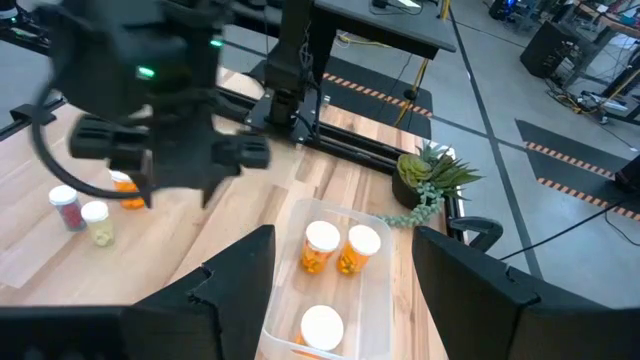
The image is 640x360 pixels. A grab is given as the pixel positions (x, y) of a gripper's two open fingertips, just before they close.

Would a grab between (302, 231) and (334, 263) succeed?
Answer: Yes

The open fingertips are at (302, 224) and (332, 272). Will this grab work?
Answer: Yes

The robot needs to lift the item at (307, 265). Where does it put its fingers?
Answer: [[296, 236], [339, 257]]

